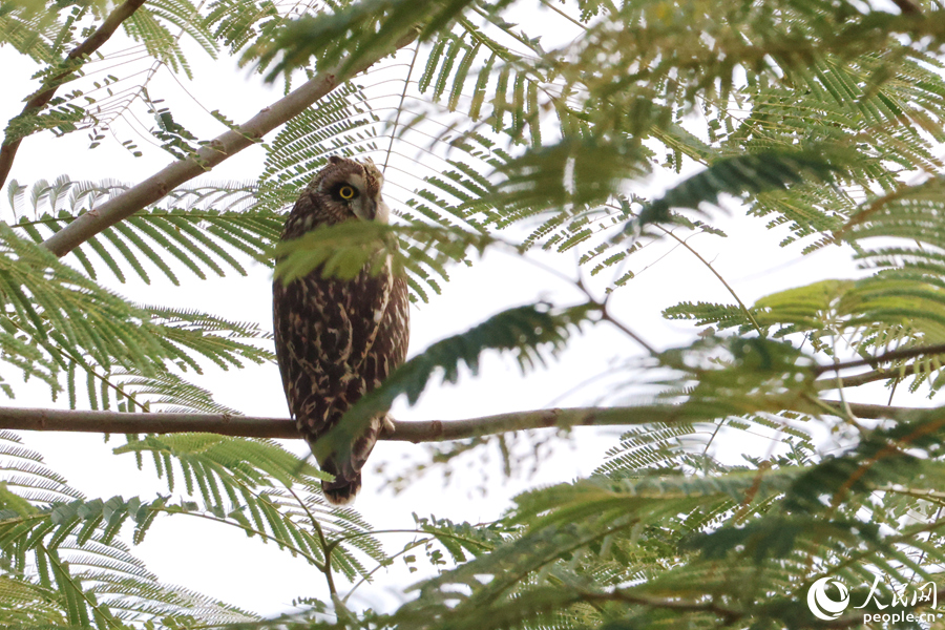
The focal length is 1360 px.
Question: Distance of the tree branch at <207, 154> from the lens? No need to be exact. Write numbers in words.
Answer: one hundred forty-three centimetres

